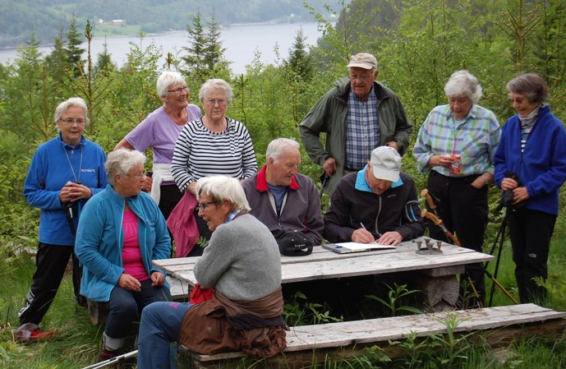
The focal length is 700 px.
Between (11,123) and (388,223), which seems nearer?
(388,223)

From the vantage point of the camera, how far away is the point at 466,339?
4.47 metres

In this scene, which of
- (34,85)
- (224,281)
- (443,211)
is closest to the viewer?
(224,281)

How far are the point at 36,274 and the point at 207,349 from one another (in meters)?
2.18

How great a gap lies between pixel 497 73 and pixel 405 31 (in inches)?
54.1

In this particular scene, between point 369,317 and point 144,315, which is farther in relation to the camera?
point 369,317

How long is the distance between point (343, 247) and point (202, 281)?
1.62 meters

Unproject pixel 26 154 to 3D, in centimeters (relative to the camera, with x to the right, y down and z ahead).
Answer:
(-376, -45, 1026)

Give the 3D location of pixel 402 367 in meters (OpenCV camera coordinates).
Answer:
(0.74, 1.13, 4.33)

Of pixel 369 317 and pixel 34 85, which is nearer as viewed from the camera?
pixel 369 317

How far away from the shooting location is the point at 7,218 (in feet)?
28.7

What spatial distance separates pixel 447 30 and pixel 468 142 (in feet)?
13.3

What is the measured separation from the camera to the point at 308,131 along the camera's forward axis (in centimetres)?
643

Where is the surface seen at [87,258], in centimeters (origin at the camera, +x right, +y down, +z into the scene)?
(-135, 51, 485)

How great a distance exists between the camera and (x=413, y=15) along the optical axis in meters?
10.2

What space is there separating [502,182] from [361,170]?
1.15 meters

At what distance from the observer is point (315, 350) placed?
4113 millimetres

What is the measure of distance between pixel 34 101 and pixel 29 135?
0.96 m

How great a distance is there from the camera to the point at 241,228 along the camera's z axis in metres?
3.85

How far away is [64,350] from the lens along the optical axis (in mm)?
5102

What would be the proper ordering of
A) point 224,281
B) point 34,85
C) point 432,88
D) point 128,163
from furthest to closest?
point 34,85
point 432,88
point 128,163
point 224,281

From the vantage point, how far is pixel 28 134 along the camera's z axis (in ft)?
39.1

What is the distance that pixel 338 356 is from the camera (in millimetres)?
4180
